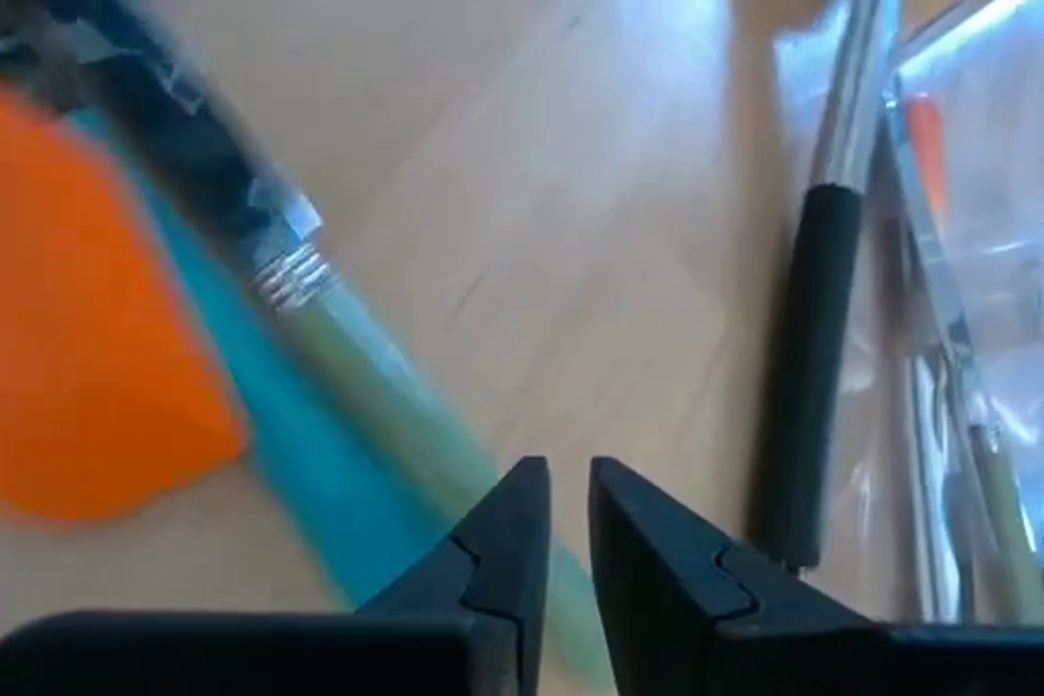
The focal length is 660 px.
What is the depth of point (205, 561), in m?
0.106
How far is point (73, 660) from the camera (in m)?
0.035
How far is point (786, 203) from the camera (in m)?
0.205
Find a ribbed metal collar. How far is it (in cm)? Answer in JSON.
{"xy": [292, 278], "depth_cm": 11.3}
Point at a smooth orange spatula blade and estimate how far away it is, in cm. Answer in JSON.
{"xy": [43, 344], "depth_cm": 9.3}
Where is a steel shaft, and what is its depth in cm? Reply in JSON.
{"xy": [848, 106], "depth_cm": 20.1}
